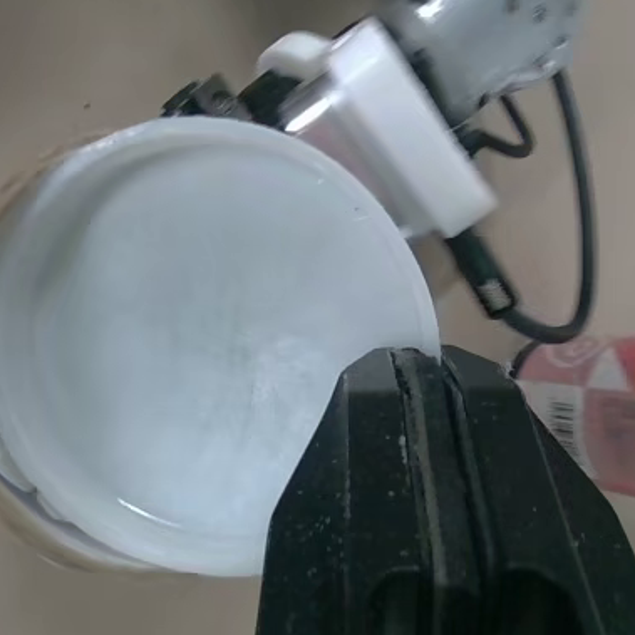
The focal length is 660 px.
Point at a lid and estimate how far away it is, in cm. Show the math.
Position in the image: (185, 289)
Opposite edges: (49, 500), (328, 159)
Size in the image = √((328 − 49)² + (500 − 159)²) = 441 px
Real size ≈ 6.6 cm
Depth = focal length × real size / size in the image = 660 × 6.6 / 441 = 9.9 cm
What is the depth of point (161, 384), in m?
0.105
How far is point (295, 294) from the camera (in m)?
0.105
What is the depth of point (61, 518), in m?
0.101
